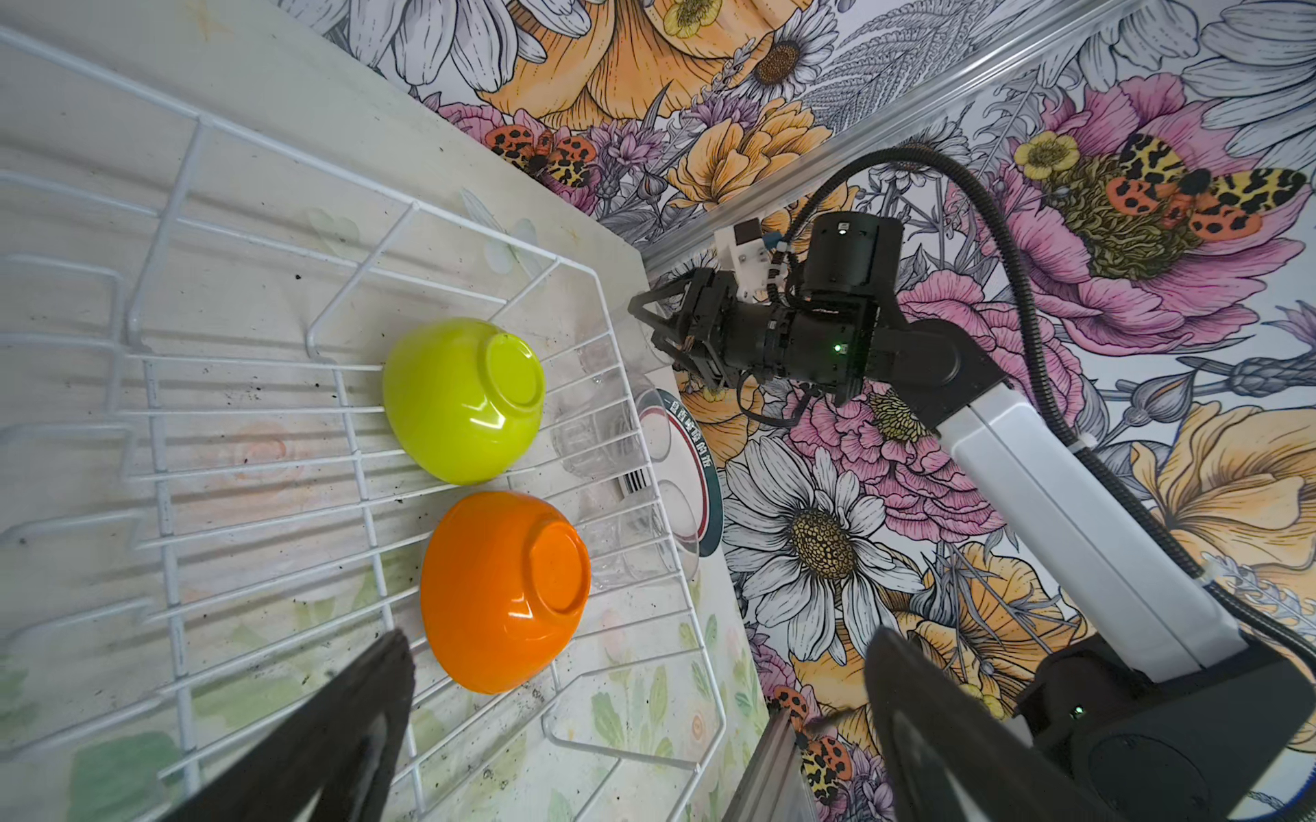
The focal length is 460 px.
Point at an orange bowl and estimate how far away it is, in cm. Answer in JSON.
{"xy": [504, 575], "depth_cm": 25.9}
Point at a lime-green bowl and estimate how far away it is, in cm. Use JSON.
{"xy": [463, 375], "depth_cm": 27.8}
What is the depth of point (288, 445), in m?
0.254
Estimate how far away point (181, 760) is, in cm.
18.4
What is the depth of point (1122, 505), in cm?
28.4
